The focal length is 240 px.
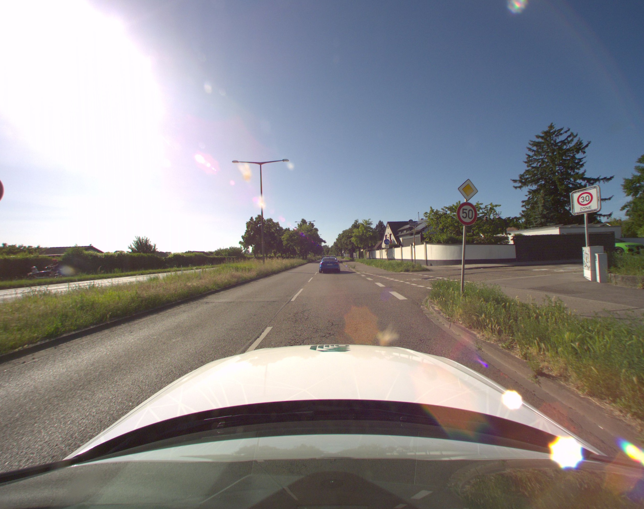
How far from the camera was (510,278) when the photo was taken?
1025cm

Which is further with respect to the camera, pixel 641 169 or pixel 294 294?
pixel 641 169

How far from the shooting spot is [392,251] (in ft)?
113

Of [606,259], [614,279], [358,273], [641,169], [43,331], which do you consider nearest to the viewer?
[43,331]

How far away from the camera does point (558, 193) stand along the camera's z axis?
39.6 m

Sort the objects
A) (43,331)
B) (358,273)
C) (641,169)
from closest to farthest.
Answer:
(43,331) → (358,273) → (641,169)

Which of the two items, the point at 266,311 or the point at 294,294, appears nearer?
the point at 266,311

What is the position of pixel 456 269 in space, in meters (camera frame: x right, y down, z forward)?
(8.77, 1.10, 16.20)

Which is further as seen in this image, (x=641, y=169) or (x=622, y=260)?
(x=641, y=169)

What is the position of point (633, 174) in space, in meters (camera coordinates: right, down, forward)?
(53.76, -13.53, 42.19)

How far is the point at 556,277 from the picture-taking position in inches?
372

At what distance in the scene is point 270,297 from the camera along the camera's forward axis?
8.75 m

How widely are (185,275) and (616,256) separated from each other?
1756cm

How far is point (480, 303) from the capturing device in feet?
15.6

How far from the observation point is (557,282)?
8215mm

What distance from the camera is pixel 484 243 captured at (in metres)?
18.5

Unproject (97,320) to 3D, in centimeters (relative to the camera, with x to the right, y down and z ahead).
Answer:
(-522, 152, 550)

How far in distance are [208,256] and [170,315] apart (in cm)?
5371

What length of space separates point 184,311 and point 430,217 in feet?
70.6

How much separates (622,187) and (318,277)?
6051 centimetres

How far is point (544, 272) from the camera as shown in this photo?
37.4ft

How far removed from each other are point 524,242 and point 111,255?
144 feet

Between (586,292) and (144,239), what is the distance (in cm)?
5214
